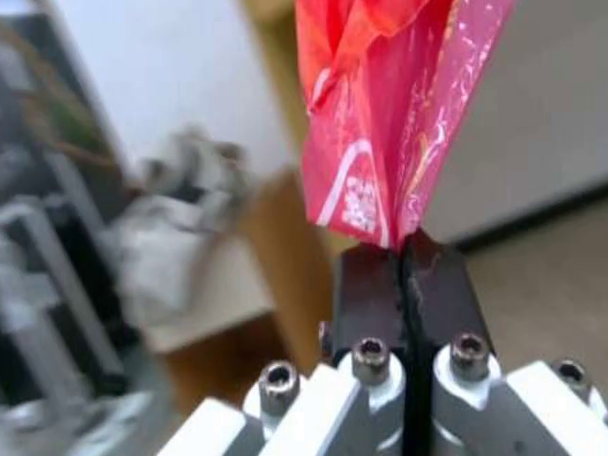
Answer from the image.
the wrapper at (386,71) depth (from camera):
4in.
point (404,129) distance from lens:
5in.
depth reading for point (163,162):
41in.
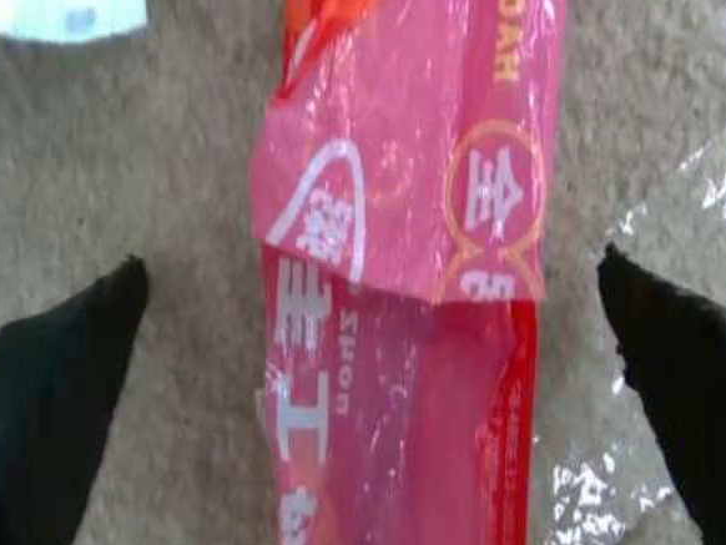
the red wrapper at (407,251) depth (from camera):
4in.
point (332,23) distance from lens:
4in.
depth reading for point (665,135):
5in.
